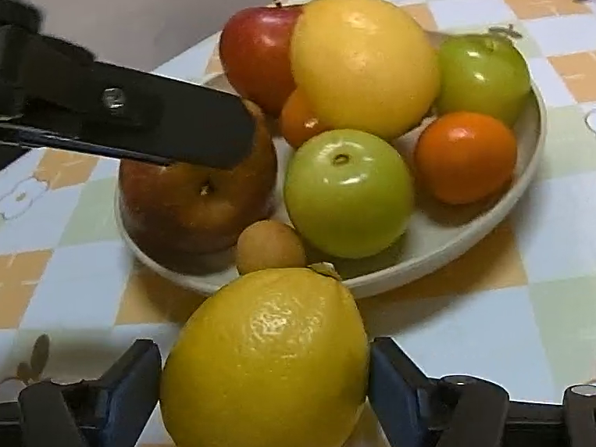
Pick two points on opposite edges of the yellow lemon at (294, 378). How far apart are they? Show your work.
Real size ≈ 4.7 cm
Edges: (162, 378), (366, 378)
Size in the image = 366 − 162 = 204 px
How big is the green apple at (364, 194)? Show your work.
Real size ≈ 4.7 cm
Edges: (283, 194), (414, 194)
Size in the image = 414 − 283 = 131 px
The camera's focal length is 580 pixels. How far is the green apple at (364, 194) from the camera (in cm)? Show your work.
Distance from the camera = focal length × real size ÷ size in the image = 580 × 4.7 ÷ 131 = 20.8 cm
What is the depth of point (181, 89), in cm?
13.0
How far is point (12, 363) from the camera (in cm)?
23.9
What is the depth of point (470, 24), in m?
0.35
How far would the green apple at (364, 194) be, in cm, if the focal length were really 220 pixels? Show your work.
Distance from the camera = focal length × real size ÷ size in the image = 220 × 4.7 ÷ 131 = 7.9 cm
